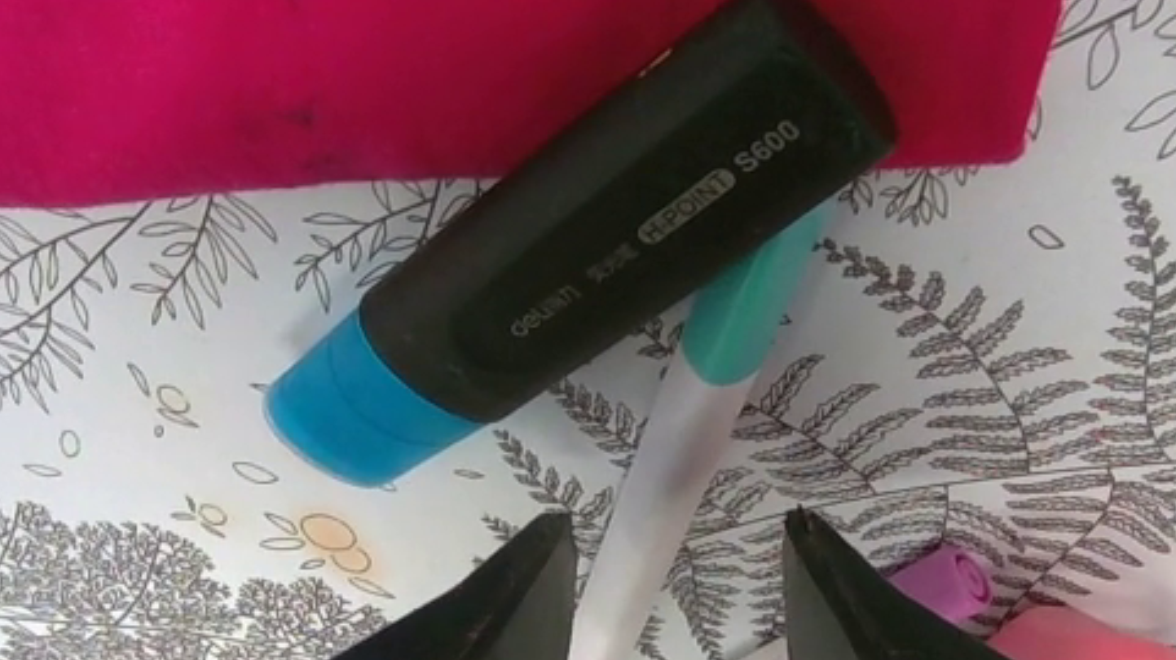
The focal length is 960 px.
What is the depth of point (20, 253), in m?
0.159
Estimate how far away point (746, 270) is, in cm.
12.7
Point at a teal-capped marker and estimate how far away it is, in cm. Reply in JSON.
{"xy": [737, 316], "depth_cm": 13.1}
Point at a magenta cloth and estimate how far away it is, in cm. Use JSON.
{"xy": [172, 6], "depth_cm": 10.8}
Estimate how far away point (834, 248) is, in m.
0.135
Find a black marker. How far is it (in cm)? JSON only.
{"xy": [759, 116], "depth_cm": 10.1}
